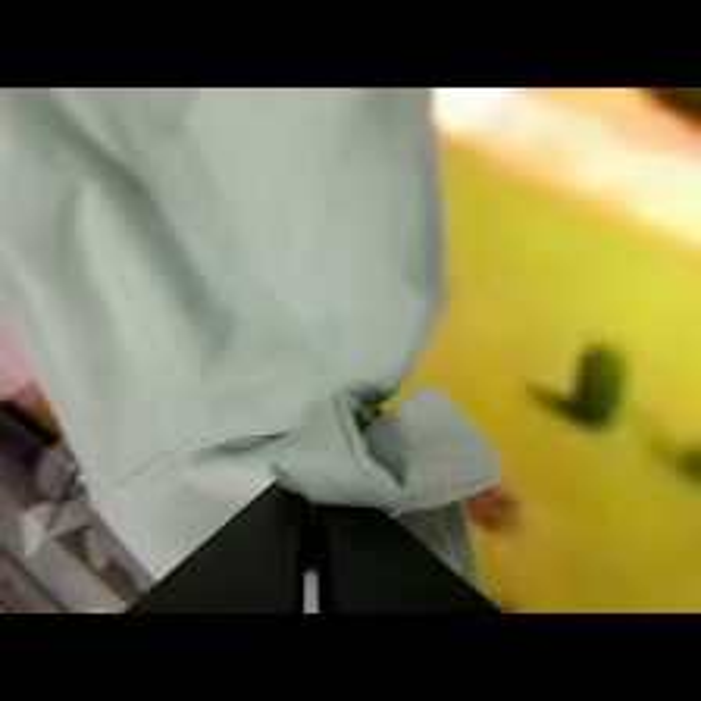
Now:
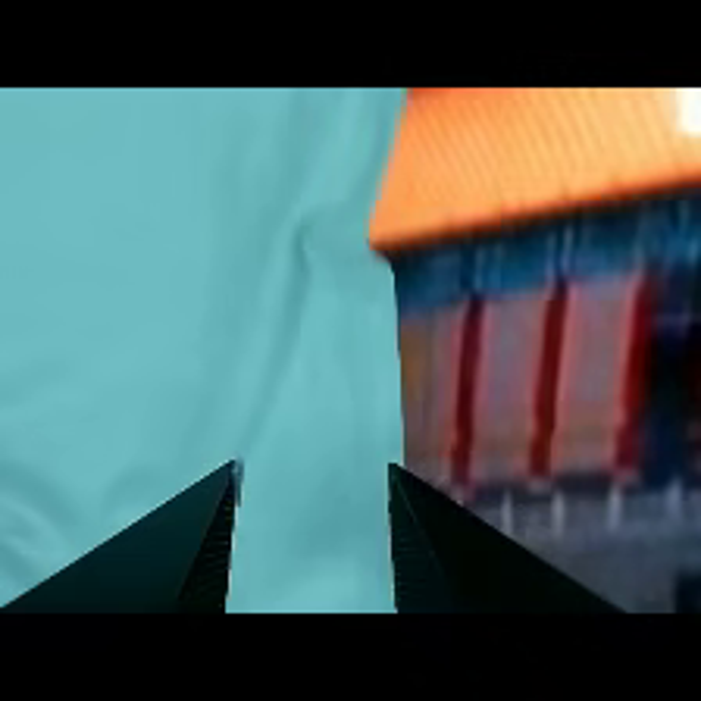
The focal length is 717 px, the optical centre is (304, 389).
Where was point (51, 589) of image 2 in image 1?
on the gripper
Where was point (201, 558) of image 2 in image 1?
on the gripper
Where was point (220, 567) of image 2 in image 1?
on the gripper
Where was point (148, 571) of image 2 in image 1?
on the gripper
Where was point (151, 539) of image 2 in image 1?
on the gripper
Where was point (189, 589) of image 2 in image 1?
on the gripper
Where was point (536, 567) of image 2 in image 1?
on the gripper
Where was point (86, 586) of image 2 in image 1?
on the gripper
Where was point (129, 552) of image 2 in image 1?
on the gripper
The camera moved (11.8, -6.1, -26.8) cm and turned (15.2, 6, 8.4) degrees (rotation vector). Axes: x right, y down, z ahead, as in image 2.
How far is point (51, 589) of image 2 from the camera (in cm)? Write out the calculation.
Match in image 1: it moves with the camera, so can't triangulate
Depth by eye ≈ 12.7 cm
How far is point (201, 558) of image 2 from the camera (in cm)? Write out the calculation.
Match in image 1: it moves with the camera, so can't triangulate
Depth by eye ≈ 15.6 cm
